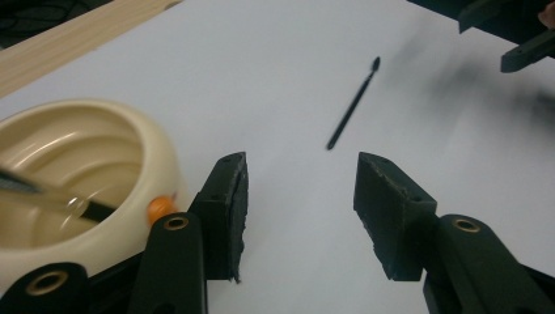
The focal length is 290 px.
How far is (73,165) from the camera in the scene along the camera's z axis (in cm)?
19.1

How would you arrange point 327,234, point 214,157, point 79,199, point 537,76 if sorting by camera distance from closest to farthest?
point 79,199 → point 327,234 → point 214,157 → point 537,76

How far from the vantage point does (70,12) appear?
4.606 ft

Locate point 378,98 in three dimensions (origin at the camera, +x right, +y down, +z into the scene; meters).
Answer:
(0.119, -0.069, 0.332)

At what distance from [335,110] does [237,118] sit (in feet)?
0.35

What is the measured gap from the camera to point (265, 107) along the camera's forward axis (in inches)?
11.94

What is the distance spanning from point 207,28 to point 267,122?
17.0 centimetres

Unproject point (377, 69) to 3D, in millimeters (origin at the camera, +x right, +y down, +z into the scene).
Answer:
(127, -111, 360)

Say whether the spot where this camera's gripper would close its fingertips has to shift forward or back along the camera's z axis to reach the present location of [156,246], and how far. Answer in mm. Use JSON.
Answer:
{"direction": "back", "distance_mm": 52}

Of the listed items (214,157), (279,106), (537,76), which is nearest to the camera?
(214,157)

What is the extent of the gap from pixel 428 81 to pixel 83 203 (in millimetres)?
384

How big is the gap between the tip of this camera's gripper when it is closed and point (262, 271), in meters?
0.13

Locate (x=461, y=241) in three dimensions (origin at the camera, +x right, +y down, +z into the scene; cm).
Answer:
(4.0, 1.8, 6.1)

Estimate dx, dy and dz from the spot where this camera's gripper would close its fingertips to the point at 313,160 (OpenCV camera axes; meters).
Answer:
(0.025, -0.004, 0.161)

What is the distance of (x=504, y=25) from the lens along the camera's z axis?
1.451 feet

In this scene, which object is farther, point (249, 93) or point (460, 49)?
point (460, 49)

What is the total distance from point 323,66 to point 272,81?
0.240 ft

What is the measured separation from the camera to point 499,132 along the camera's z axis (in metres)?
0.33

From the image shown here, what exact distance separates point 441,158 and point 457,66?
174mm

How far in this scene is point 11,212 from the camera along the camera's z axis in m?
0.16

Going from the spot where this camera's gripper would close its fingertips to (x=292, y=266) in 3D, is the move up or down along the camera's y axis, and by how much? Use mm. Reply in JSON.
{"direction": "down", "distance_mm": 77}

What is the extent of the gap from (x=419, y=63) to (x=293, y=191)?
0.876 feet

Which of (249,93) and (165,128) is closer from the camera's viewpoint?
(165,128)

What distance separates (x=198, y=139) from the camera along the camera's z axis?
271 mm

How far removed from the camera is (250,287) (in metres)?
0.21

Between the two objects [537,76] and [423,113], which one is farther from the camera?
[537,76]

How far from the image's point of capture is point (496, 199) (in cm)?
27.7
